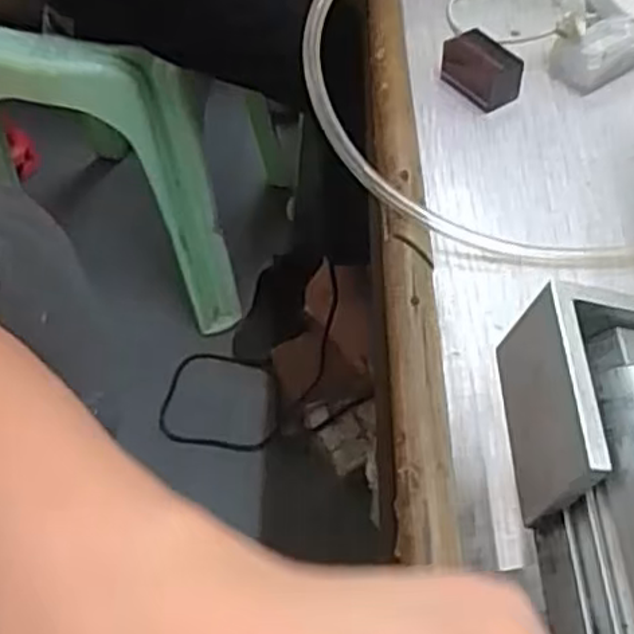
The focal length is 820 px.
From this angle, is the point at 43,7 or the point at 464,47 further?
the point at 43,7

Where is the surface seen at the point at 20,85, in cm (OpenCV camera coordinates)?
(-32.6, -26.1, 97.6)

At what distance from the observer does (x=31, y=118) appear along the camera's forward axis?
4.706 feet

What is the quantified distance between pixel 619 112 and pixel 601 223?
84 mm

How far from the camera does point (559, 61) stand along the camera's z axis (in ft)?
1.394

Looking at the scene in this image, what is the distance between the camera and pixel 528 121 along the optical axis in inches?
16.45

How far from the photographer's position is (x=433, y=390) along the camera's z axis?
309 millimetres

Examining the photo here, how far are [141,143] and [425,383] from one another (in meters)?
0.795

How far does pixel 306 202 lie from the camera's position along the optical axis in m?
1.446

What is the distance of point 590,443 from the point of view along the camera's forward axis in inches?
7.80

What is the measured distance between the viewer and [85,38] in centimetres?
95.6

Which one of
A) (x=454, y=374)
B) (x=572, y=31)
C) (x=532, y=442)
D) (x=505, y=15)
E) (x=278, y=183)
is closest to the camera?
(x=532, y=442)

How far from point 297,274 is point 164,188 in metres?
0.221

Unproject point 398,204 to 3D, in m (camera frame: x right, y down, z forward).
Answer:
(0.037, -0.050, 0.367)

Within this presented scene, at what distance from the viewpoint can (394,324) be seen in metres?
0.335

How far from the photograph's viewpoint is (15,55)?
0.947 meters

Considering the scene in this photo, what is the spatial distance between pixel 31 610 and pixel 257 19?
732 mm

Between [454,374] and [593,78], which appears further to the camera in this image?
[593,78]

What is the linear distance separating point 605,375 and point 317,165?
119.9 centimetres

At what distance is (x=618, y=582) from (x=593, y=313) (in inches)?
3.08

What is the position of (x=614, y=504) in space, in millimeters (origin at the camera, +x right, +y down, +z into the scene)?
(74, 46, 196)

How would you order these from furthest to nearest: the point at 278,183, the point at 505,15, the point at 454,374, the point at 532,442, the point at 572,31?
the point at 278,183 → the point at 505,15 → the point at 572,31 → the point at 454,374 → the point at 532,442

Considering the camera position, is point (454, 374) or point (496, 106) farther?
point (496, 106)
